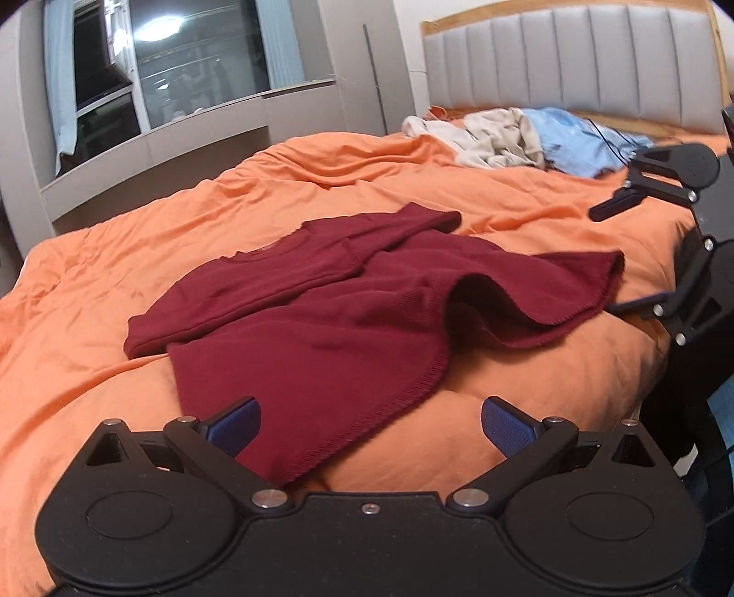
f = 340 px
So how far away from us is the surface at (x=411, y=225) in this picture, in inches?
18.8 inches
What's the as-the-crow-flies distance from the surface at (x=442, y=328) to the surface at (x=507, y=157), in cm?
78.2 centimetres
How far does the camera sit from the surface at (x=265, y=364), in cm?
21.4 centimetres
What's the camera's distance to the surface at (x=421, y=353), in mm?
194 millimetres
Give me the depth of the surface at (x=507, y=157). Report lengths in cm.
77.2 centimetres
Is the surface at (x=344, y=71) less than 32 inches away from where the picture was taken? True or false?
false
